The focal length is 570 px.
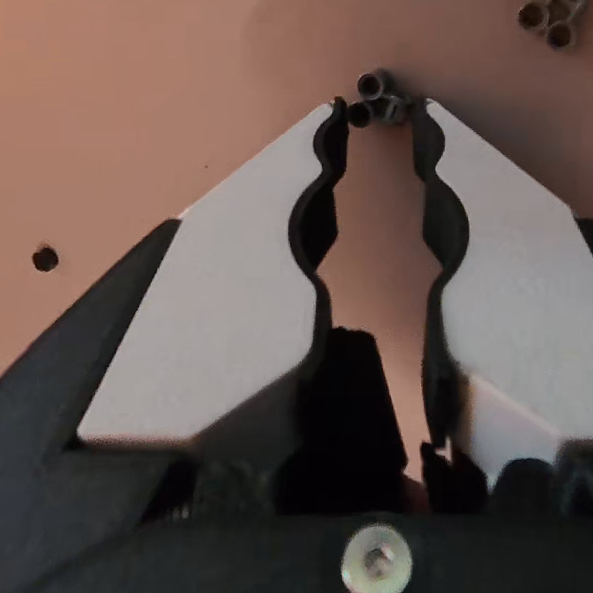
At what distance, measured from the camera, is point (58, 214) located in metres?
0.203

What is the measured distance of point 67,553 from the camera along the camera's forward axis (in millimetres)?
64

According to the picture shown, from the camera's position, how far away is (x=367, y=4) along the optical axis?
133mm

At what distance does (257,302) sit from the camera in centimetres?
8.3

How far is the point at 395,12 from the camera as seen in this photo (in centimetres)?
13.2

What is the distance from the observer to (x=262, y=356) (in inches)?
3.01
